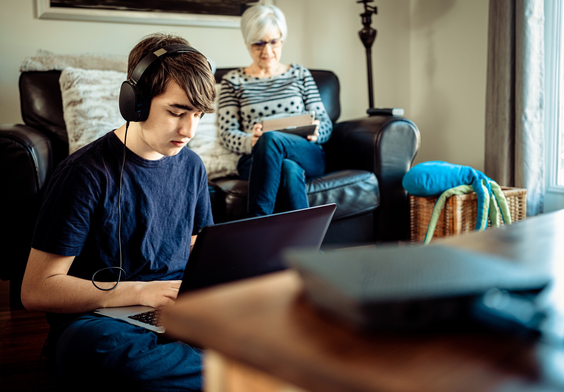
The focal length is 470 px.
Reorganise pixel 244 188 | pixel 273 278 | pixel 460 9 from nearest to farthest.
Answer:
pixel 273 278
pixel 244 188
pixel 460 9

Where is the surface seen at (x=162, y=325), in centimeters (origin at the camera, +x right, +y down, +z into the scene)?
(-21, 22, 82)

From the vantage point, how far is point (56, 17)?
2535 mm

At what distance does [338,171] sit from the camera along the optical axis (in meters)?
2.13

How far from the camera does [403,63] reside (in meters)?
3.42

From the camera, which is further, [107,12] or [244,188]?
[107,12]

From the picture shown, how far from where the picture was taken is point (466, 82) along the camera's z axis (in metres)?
2.99

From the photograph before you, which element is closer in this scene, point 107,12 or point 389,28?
point 107,12

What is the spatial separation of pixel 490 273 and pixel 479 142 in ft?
9.44

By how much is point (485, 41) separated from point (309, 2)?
113cm

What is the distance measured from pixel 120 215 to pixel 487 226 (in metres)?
1.61

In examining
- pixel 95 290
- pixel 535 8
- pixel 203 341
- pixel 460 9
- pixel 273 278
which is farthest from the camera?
pixel 460 9

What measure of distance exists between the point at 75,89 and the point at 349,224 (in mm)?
1337

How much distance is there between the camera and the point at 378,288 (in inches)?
11.3

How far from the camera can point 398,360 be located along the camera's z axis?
0.90 feet

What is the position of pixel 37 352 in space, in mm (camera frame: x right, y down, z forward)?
(-703, 449, 1356)

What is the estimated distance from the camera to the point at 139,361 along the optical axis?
82cm

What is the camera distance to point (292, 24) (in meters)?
3.08

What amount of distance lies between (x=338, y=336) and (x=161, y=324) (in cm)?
60

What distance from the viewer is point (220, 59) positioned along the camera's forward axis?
9.48 ft

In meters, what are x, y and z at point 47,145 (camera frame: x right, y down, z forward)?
(-0.88, -0.19, 1.78)

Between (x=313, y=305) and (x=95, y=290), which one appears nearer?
(x=313, y=305)

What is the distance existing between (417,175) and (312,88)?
28.8 inches
